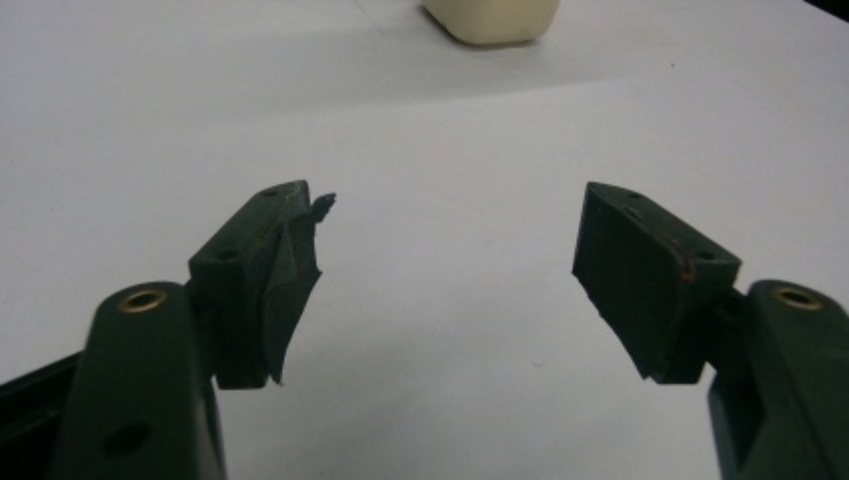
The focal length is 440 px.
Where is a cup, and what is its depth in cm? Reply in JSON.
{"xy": [491, 21], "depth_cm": 27.3}
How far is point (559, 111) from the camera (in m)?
0.260
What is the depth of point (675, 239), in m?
0.082
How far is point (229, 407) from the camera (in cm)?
12.5
